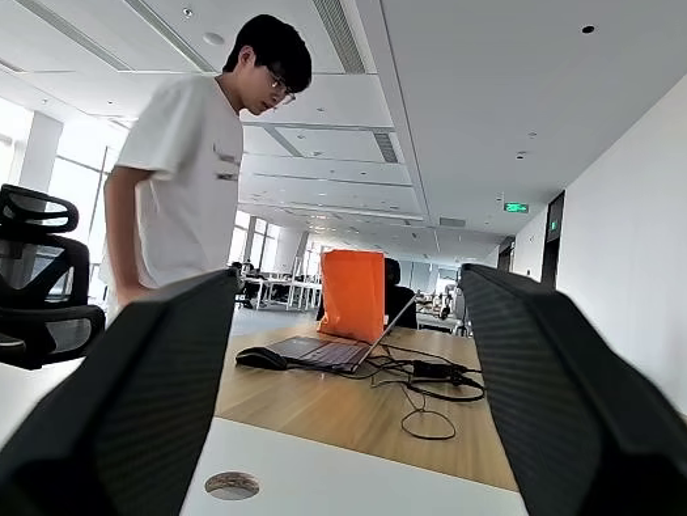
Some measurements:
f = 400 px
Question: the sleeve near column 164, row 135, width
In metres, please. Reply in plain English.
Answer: Side to side, the width of the sleeve near column 164, row 135 is about 0.140 metres.

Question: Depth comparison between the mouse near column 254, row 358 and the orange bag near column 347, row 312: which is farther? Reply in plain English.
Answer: When the mouse near column 254, row 358 and the orange bag near column 347, row 312 are compared by camera distance, the farther is the orange bag.

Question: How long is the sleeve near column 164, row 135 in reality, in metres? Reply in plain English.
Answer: Tip to tip, the sleeve near column 164, row 135 measures about 0.214 metres.

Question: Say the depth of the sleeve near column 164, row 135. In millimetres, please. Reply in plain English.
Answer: From the viewpoint of this photo, the sleeve near column 164, row 135 is 930 millimetres away.

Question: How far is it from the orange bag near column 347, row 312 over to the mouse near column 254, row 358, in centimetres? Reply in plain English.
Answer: The real-world distance between the orange bag near column 347, row 312 and the mouse near column 254, row 358 is approximately 43.6 centimetres.

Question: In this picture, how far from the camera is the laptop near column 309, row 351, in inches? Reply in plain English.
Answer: The camera sees the laptop near column 309, row 351 at a depth of 33.6 inches.

